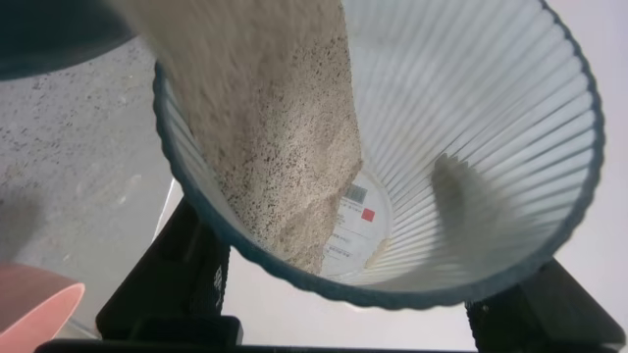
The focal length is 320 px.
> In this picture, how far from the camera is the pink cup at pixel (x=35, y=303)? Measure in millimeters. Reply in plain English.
That's 191 mm.
